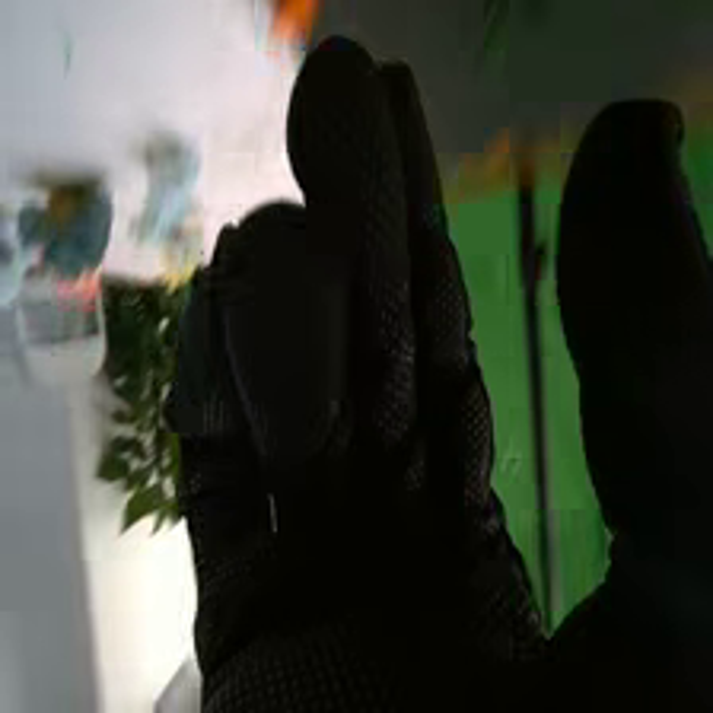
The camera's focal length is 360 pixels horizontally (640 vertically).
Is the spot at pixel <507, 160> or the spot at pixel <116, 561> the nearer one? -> spot at pixel <507, 160>
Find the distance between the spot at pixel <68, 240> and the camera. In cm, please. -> 21
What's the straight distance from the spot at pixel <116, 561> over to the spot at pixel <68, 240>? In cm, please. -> 315
